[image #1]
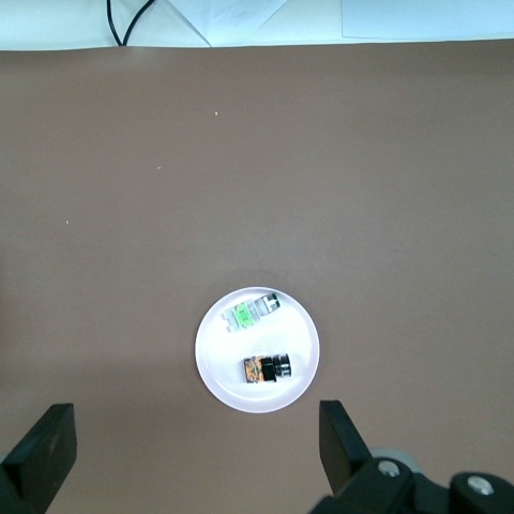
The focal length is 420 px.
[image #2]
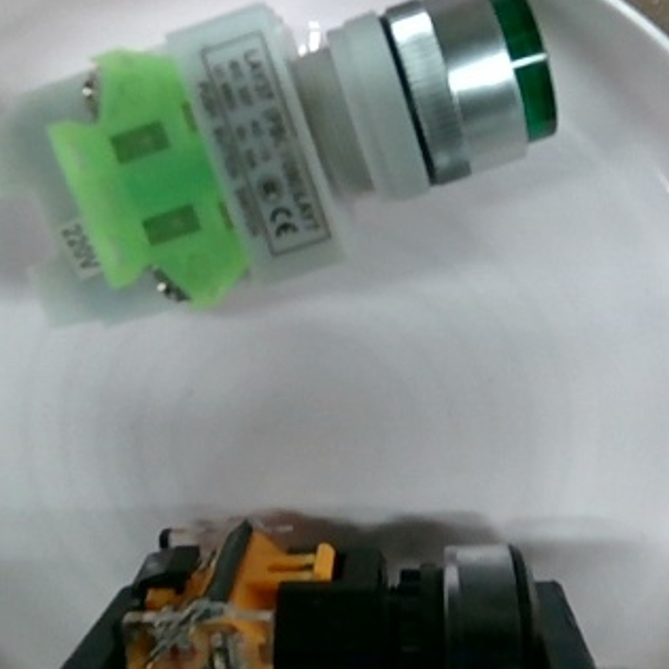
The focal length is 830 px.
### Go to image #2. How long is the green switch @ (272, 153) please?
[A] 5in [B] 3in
[B] 3in

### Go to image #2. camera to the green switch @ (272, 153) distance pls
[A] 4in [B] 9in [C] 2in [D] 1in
[A] 4in

